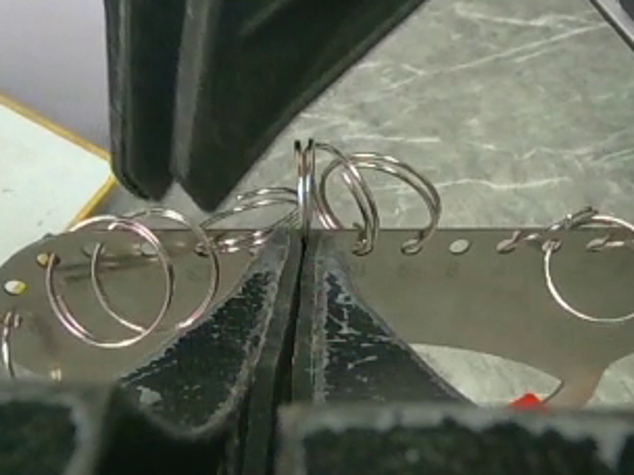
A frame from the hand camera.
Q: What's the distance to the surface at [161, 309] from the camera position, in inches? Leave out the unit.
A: 6.1
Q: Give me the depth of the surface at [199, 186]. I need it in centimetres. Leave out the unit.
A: 16.8
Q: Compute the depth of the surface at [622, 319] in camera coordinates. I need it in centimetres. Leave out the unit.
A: 16.6
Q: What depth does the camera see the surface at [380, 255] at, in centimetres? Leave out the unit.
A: 15.9
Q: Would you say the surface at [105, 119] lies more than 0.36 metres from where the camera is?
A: Yes.
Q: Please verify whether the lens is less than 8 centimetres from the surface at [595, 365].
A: No.
